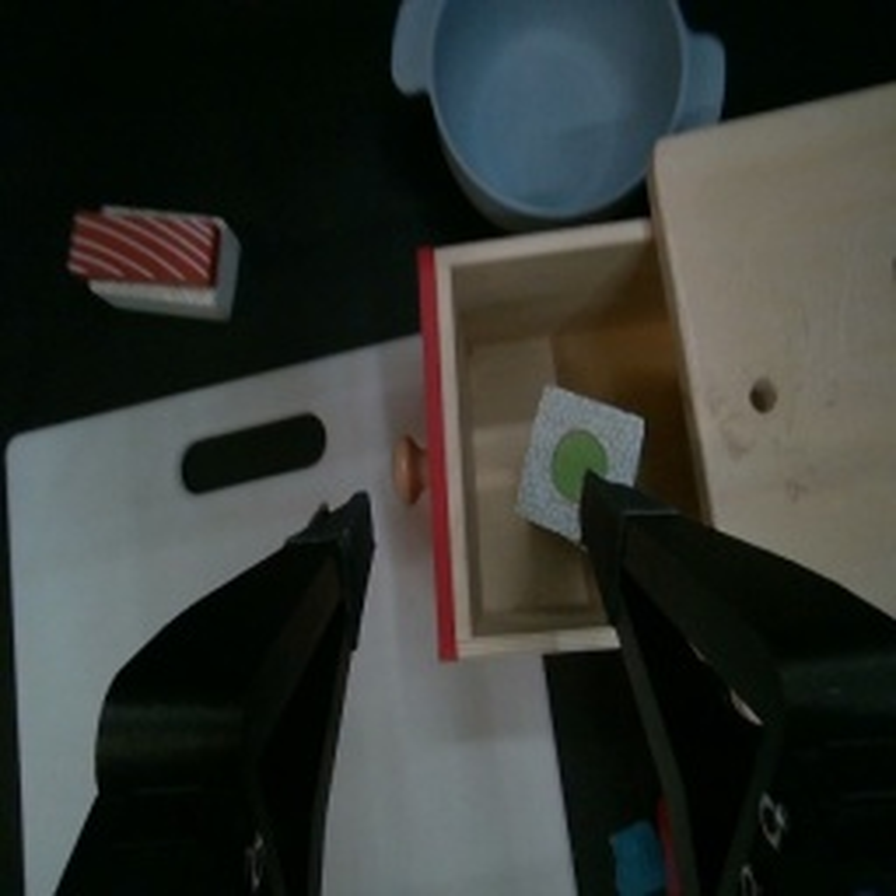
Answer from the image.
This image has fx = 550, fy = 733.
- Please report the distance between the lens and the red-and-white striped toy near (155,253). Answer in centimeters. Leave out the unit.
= 31
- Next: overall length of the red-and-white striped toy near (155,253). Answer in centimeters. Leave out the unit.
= 9
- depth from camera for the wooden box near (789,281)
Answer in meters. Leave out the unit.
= 0.19
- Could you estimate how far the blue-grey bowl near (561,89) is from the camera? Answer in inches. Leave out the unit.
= 13
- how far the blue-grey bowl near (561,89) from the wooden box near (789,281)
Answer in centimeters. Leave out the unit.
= 19
